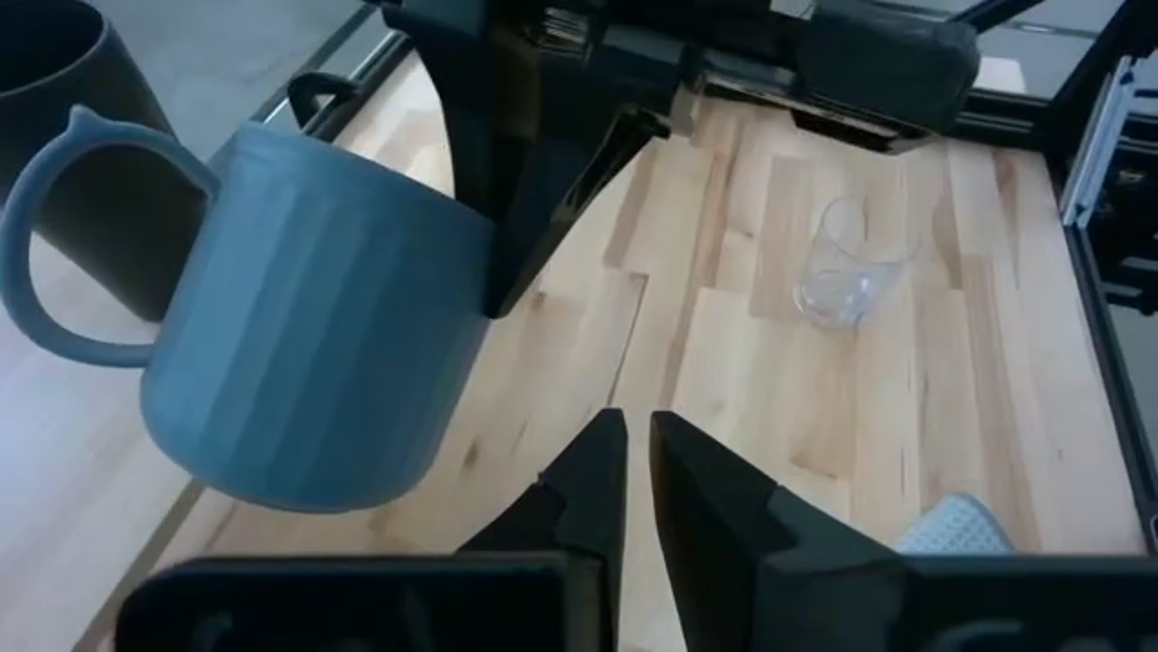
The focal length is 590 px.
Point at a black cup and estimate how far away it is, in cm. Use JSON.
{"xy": [118, 220], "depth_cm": 24.4}
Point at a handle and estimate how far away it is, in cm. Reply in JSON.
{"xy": [315, 84], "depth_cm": 62.5}
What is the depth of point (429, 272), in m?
0.146
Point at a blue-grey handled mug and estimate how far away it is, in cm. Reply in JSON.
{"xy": [308, 361], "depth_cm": 13.6}
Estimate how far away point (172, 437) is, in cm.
13.6
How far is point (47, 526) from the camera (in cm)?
37.9
